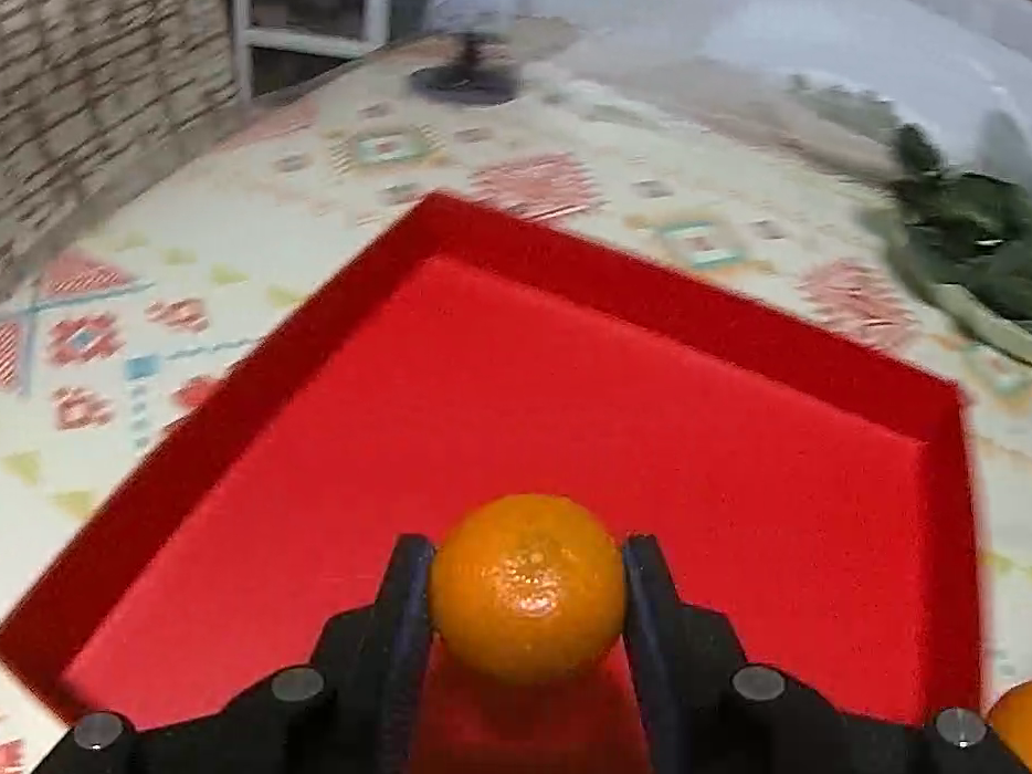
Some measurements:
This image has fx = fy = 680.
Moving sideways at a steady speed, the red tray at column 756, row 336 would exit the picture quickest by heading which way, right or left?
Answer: right
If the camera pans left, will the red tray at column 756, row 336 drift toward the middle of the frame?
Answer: no
